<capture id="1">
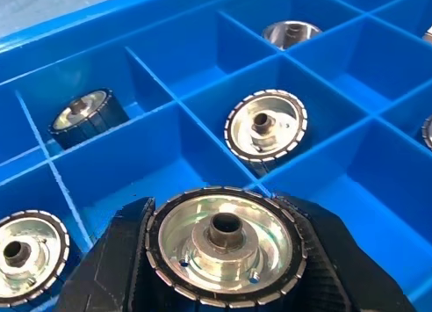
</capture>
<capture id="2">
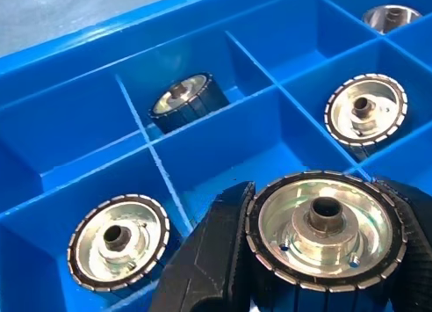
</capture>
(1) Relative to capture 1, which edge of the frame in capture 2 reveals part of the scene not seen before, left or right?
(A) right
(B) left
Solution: B
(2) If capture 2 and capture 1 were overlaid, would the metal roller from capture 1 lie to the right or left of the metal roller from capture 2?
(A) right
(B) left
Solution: B
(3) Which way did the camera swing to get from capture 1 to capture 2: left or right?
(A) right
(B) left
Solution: B
